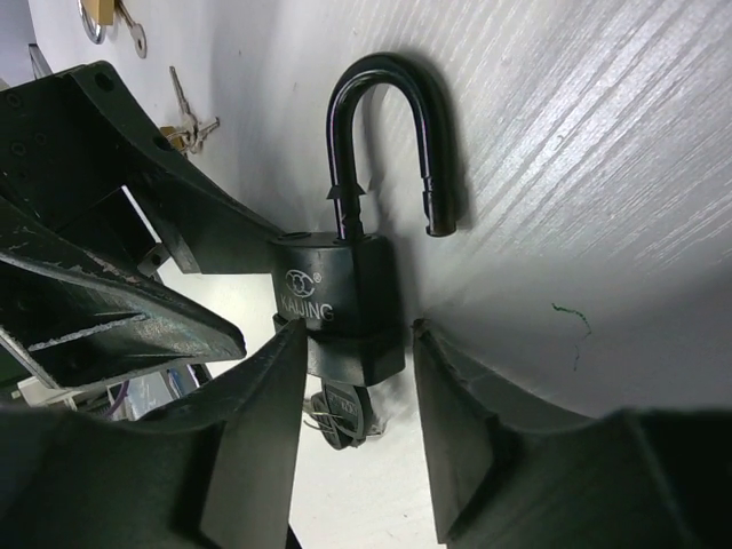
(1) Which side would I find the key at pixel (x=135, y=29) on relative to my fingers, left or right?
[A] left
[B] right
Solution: A
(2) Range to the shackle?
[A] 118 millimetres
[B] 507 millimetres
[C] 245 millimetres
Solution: A
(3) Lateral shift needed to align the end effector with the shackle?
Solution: Right: 9 millimetres.
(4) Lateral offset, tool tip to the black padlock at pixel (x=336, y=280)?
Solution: Left: 7 millimetres.
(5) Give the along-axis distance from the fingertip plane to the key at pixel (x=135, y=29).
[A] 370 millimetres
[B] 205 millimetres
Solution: B
